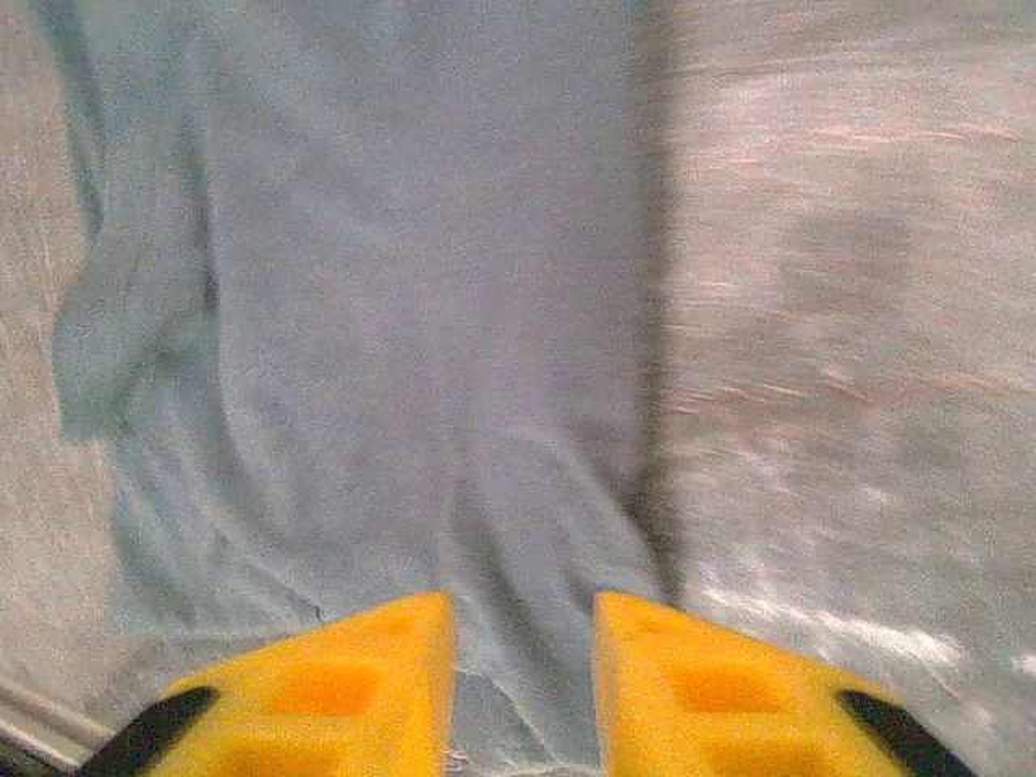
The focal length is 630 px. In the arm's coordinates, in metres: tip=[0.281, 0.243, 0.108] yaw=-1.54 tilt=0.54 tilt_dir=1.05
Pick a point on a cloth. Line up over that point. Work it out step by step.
Cloth: pixel (405, 292)
Where the gripper would land: (677, 457)
Offset right in the image ≈ -0.088 m
Offset up in the image ≈ 0.044 m
Image right, in the arm's axes = (cos(yaw), sin(yaw)) = (cos(-1.54), sin(-1.54)) = (0.031, -1.000)
Image up, in the arm's axes = (-sin(yaw), cos(yaw)) = (1.000, 0.031)
Move = offset right × image right + offset up × image up = -0.088 × (0.031, -1.000) + 0.044 × (1.000, 0.031) = (0.041, 0.089) m
New position = tip + move = (0.281, 0.243) + (0.041, 0.089) = (0.322, 0.332) m
Distance to move = √(0.041² + 0.089²) = 0.098 m
Lined up to begin with (within 0.02 m)? 0.098 ≥ 0.02, so no
